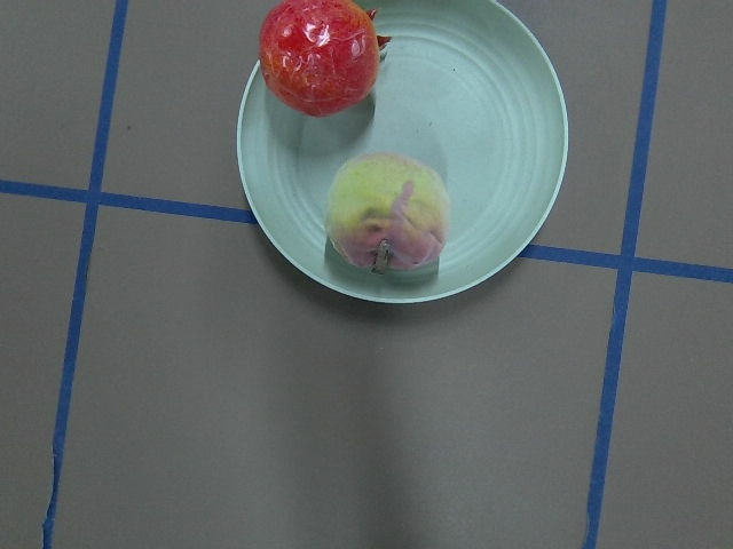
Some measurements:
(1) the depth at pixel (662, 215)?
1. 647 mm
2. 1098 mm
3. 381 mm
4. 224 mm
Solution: 3
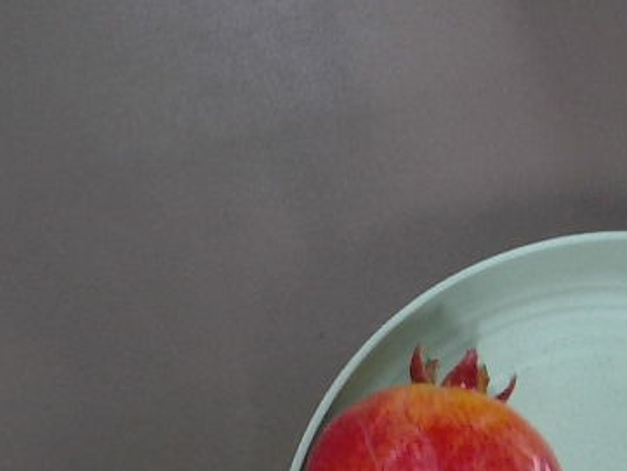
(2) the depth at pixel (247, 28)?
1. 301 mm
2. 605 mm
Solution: 1
